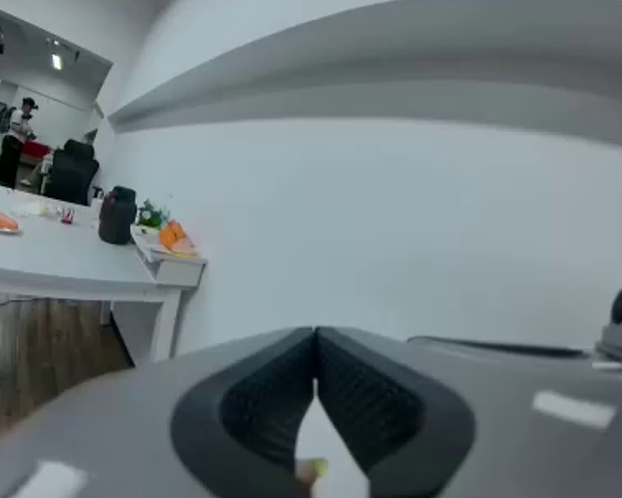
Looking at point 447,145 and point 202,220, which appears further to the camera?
point 202,220

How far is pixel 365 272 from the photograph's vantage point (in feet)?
1.592

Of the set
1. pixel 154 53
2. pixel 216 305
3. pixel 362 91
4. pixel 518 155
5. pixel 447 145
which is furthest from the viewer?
pixel 154 53

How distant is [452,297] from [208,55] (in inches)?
38.09

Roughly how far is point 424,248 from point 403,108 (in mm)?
297

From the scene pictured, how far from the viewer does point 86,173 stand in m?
1.959

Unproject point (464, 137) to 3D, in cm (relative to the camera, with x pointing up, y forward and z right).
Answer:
(19.7, 39.0, 28.8)

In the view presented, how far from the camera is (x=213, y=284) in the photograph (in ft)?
2.444

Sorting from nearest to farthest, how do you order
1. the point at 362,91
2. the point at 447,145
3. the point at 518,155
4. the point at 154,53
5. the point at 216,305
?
the point at 518,155 → the point at 447,145 → the point at 362,91 → the point at 216,305 → the point at 154,53

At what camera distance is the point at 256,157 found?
693 mm

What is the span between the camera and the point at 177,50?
0.895 m

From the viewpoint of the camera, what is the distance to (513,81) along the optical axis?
328mm

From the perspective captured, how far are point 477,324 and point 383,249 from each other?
209mm

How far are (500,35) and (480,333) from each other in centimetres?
52.8

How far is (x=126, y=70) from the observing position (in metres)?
1.969

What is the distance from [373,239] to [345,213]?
8.4 centimetres

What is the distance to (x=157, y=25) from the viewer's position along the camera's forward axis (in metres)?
1.559

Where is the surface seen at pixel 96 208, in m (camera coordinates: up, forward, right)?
(0.155, 0.963, -1.030)

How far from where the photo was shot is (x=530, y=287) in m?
0.326

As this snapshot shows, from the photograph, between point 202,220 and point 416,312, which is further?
point 202,220

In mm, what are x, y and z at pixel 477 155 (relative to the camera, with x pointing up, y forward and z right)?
(157, 377, 301)

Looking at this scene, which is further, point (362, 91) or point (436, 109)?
point (362, 91)

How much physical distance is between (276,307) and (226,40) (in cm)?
80.7
